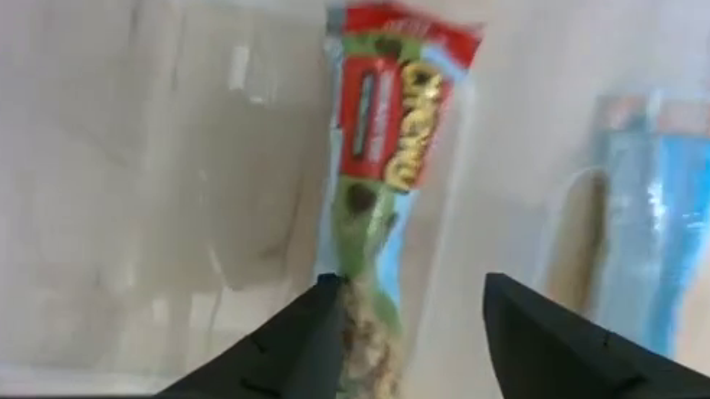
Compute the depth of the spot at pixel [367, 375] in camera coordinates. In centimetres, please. 12.0 centimetres
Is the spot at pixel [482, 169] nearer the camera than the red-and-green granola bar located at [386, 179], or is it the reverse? The red-and-green granola bar located at [386, 179]
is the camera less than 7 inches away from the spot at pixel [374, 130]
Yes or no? Yes
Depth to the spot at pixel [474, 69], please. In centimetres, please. 14.9 centimetres
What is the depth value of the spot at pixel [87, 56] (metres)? 0.134 metres
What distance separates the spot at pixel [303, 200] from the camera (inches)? 5.8 inches
